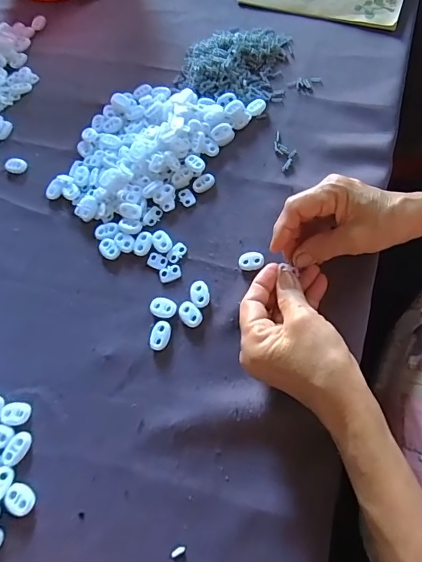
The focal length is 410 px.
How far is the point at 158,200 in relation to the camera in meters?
0.419

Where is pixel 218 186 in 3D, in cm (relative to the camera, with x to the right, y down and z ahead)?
(1.0, -9.8, 41.1)

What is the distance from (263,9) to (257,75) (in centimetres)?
11.6

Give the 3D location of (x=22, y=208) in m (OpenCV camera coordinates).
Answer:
(-0.184, -0.083, 0.466)

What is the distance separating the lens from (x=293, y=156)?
399 mm

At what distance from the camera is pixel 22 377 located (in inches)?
16.40

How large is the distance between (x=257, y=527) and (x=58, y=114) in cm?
44.8

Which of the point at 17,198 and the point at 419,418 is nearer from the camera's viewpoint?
the point at 419,418

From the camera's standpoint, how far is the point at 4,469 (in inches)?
15.60

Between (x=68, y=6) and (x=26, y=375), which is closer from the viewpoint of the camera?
(x=26, y=375)

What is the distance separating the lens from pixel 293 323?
0.300 metres

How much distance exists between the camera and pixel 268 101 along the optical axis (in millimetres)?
422

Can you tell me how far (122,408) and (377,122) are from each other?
1.136ft

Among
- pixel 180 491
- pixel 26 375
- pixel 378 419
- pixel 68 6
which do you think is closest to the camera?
pixel 378 419

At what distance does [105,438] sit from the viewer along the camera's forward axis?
0.384 m

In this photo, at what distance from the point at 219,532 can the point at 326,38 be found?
471 mm

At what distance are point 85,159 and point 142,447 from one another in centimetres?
27.4

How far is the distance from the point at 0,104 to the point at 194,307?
13.74 inches

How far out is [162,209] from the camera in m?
0.418

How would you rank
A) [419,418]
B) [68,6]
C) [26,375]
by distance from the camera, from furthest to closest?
1. [68,6]
2. [26,375]
3. [419,418]

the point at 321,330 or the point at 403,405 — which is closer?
the point at 321,330

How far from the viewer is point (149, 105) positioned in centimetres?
44.8

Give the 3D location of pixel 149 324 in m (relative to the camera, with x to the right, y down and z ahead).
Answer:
(-0.045, 0.028, 0.394)
